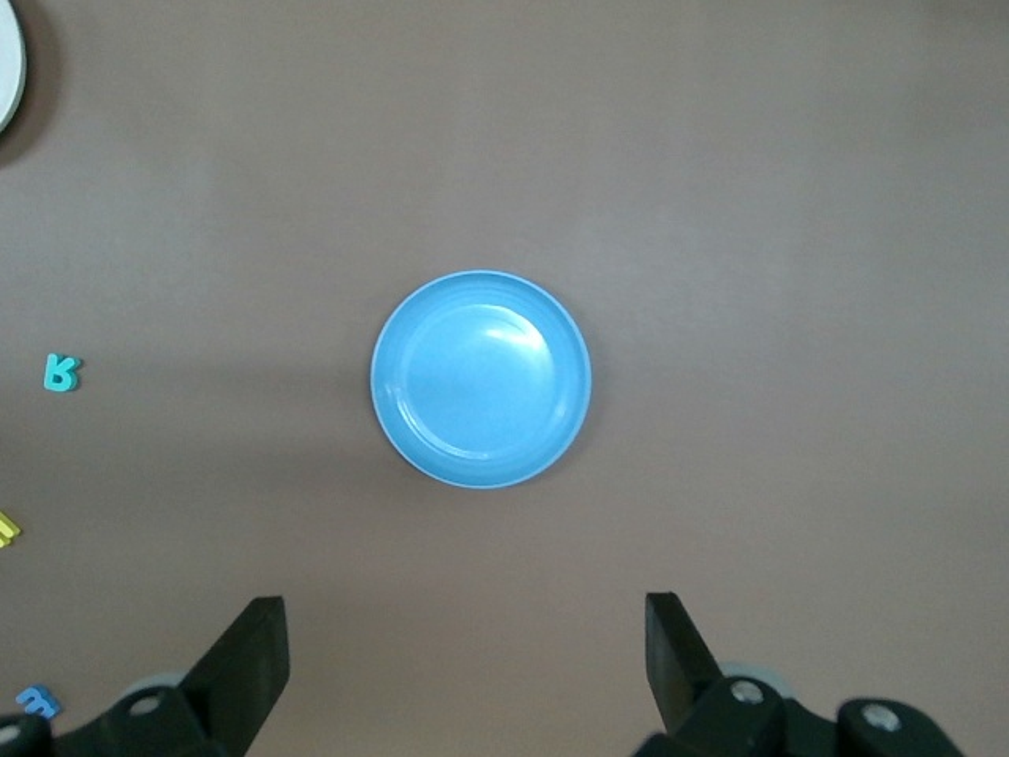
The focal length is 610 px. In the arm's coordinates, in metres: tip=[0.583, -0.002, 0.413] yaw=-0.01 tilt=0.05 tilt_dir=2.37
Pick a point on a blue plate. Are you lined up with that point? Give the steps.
Blue plate: at (481, 371)
Where the gripper would land: (508, 409)
Gap right in the picture ≈ -0.024 m
Gap up in the picture ≈ 0.036 m
Picture right, in the arm's axes = (cos(yaw), sin(yaw)) = (cos(-0.01), sin(-0.01)) = (1.000, -0.010)
Picture up, in the arm's axes = (-sin(yaw), cos(yaw)) = (0.010, 1.000)
Move = gap right × picture right + gap up × picture up = -0.024 × (1.000, -0.010) + 0.036 × (0.010, 1.000) = (-0.024, 0.036) m
New position = tip + move = (0.583, -0.002) + (-0.024, 0.036) = (0.559, 0.034) m
Length of the move = √((-0.024)² + 0.036²) = 0.043 m
Lined up (within 0.02 m)? 0.043 ≥ 0.02, so no
